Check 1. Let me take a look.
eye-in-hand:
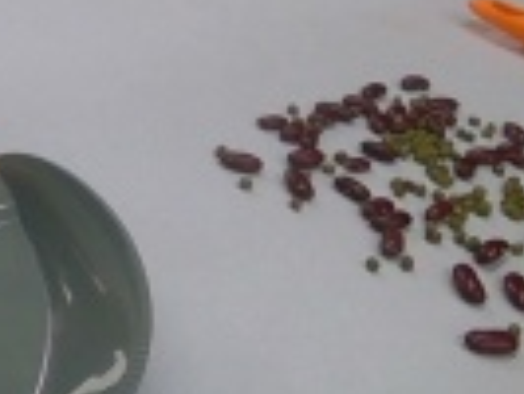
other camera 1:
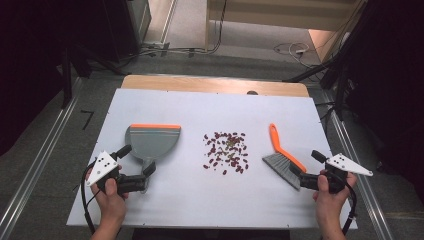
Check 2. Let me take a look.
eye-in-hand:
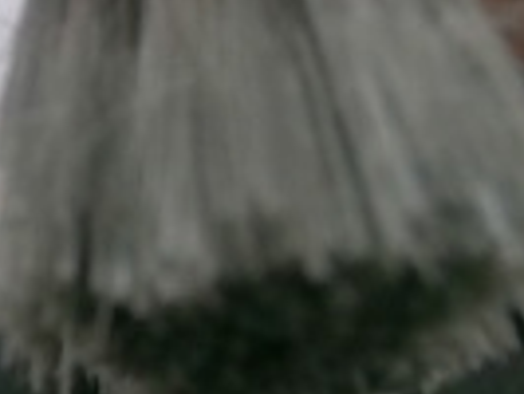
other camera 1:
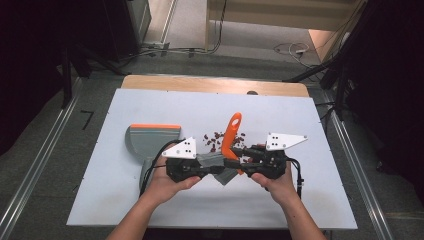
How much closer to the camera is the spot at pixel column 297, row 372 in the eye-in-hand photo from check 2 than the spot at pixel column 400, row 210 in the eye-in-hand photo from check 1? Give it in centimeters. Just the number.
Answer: 27.5
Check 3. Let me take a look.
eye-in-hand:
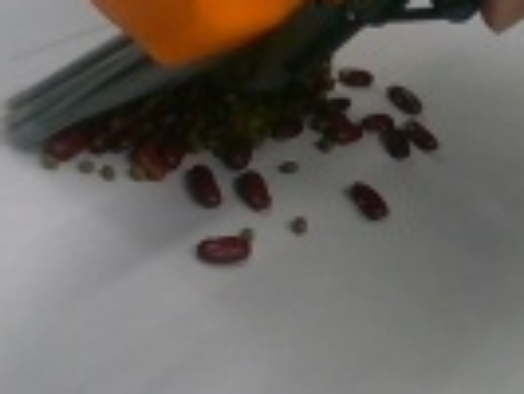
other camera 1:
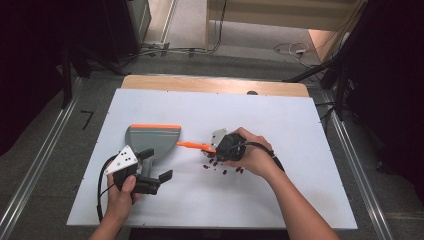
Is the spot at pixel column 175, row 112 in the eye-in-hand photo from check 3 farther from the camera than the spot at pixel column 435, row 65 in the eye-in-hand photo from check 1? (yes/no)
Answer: No.
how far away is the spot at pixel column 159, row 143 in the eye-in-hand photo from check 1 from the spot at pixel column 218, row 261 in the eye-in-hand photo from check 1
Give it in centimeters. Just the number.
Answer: 7.3
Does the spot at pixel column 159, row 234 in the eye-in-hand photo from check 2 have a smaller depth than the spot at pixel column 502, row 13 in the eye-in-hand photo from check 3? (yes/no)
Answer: Yes.
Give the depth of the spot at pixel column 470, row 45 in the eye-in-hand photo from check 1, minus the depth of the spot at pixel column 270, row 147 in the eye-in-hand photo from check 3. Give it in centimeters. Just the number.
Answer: 19.3
